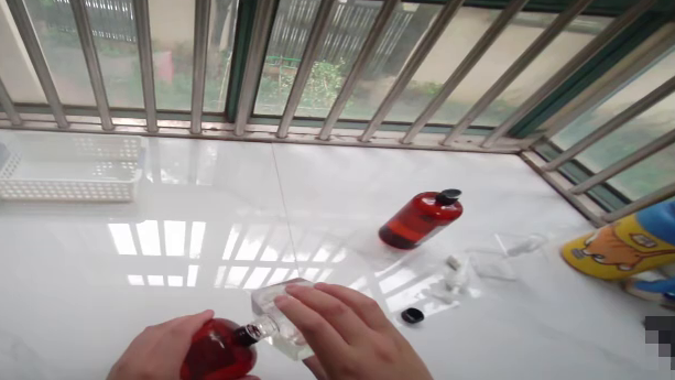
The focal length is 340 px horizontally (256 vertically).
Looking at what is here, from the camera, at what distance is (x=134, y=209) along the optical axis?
0.533 meters

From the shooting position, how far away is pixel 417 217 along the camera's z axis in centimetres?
62.0

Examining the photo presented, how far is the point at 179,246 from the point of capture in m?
1.150

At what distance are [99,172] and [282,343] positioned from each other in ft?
1.935

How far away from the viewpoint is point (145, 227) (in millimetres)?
1010

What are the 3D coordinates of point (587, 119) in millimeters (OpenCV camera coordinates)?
(511, -191, 1034)

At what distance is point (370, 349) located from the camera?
26.4cm

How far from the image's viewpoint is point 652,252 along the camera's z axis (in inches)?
26.90

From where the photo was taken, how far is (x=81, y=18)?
1.618 ft

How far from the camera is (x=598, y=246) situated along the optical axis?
72.4 centimetres

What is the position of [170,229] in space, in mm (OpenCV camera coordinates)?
(-555, 169, 1053)

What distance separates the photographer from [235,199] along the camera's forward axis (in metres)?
0.630

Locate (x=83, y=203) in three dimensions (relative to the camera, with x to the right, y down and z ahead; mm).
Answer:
(-437, 23, 499)
